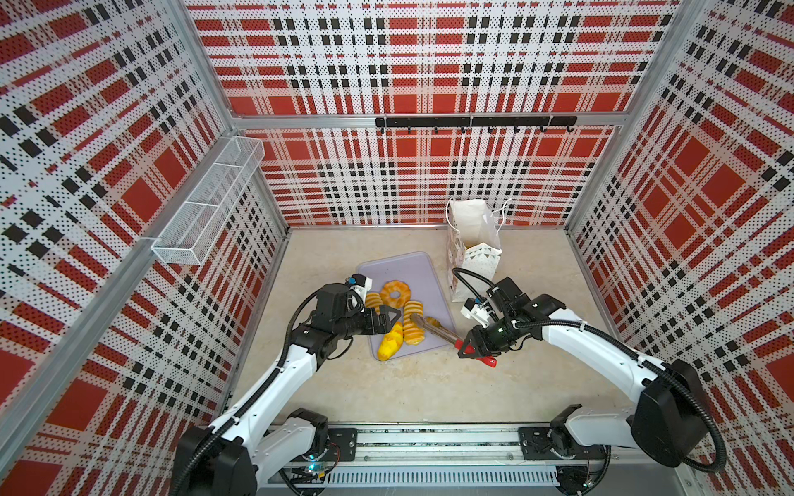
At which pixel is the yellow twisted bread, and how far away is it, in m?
(392, 341), 0.886 m
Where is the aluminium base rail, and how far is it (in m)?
(395, 461), 0.737 m
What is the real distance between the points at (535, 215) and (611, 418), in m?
0.85
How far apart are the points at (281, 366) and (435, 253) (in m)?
0.73
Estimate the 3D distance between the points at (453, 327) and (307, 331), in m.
0.49
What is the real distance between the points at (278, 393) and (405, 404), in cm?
42.8
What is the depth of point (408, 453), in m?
0.74
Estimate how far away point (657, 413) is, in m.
0.41
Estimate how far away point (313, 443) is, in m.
0.64
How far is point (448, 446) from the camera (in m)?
0.76
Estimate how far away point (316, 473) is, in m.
0.71
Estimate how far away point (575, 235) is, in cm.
125.4
